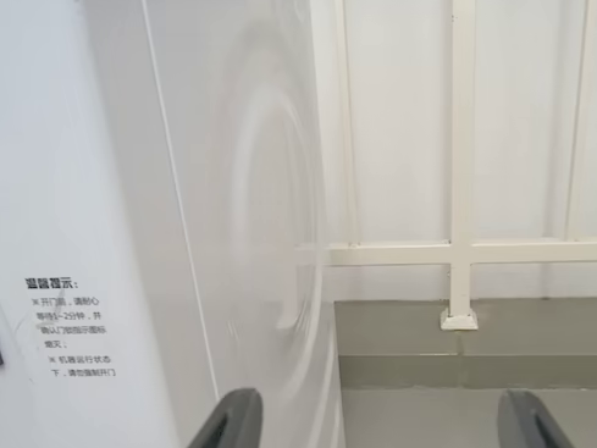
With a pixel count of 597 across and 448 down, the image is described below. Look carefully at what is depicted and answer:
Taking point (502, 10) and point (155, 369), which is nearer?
point (155, 369)

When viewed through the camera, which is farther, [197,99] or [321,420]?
[321,420]

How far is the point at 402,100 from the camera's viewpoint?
1034 mm

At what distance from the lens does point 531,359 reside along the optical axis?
0.968m

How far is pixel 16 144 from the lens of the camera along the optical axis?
9.17 inches

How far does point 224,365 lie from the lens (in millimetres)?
310

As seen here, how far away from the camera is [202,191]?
0.299m

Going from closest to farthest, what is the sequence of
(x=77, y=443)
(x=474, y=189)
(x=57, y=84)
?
(x=57, y=84)
(x=77, y=443)
(x=474, y=189)

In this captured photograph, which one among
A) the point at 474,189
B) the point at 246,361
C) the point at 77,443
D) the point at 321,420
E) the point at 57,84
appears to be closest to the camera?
the point at 57,84

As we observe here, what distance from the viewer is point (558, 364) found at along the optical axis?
0.962 m

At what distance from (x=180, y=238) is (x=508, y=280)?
999mm

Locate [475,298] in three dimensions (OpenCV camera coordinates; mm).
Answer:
(356, 148, 1174)

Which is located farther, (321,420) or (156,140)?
(321,420)

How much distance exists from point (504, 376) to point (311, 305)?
572mm

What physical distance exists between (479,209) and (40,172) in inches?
37.62

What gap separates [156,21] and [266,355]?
21.5 centimetres

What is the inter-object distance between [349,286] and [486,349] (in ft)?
0.961

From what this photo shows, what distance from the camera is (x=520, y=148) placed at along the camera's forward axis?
1048mm

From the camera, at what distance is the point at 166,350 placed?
10.10 inches

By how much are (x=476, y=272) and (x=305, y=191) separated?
71.2 centimetres

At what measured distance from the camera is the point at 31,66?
224 millimetres

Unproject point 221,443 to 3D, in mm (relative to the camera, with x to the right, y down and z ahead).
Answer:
(-11, 32, 86)

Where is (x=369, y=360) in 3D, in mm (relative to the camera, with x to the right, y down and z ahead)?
(121, 236, 1012)
